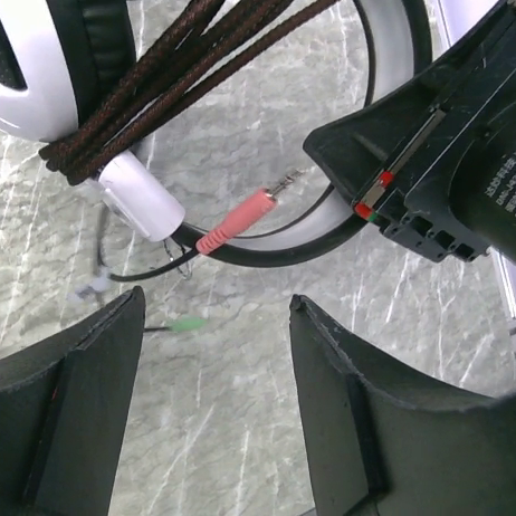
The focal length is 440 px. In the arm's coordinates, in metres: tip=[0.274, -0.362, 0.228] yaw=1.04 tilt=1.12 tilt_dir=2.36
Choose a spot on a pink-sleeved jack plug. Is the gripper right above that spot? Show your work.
Pink-sleeved jack plug: at (249, 213)
Spot straight below the gripper: (99, 316)
Offset right in the picture ≈ 0.013 m
Offset up in the picture ≈ 0.033 m
Picture right, in the arm's axes = (cos(yaw), sin(yaw)) = (cos(1.04), sin(1.04)) = (0.506, 0.862)
Picture up, in the arm's axes = (-sin(yaw), cos(yaw)) = (-0.862, 0.506)
Move = offset right * picture right + offset up * picture up = 0.013 * (0.506, 0.862) + 0.033 * (-0.862, 0.506) = (-0.022, 0.028) m
New position = tip + move = (0.274, -0.362) + (-0.022, 0.028) = (0.252, -0.334) m
Distance to move = sqrt((-0.022)^2 + 0.028^2) = 0.036 m
Lined up (within 0.02 m)? 0.036 >= 0.02, so no
